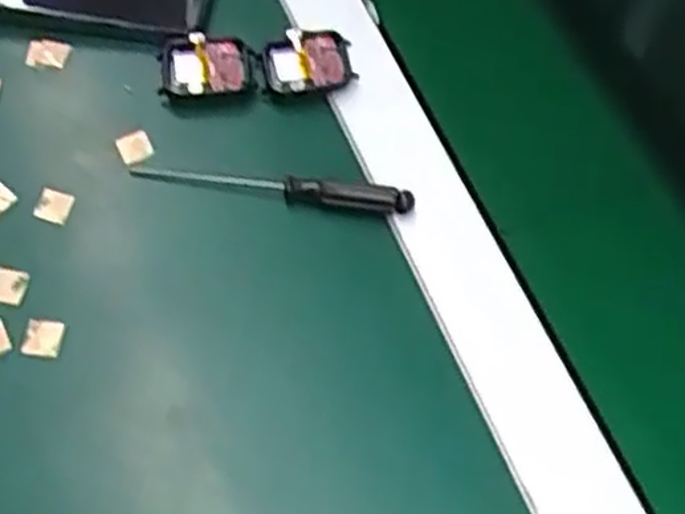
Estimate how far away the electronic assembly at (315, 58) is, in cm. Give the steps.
Opposite edges: (261, 63), (350, 63)
Physical span ~ 4.6 cm
Span in the image = 350 - 261 = 89 px
Focal length ~ 960 px
Distance = focal length * physical span / span in the image = 960 * 4.6 / 89 = 49.6 cm
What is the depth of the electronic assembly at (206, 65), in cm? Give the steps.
Opposite edges: (160, 64), (252, 64)
Physical span ~ 4.6 cm
Span in the image = 252 - 160 = 92 px
Distance = focal length * physical span / span in the image = 960 * 4.6 / 92 = 48.0 cm
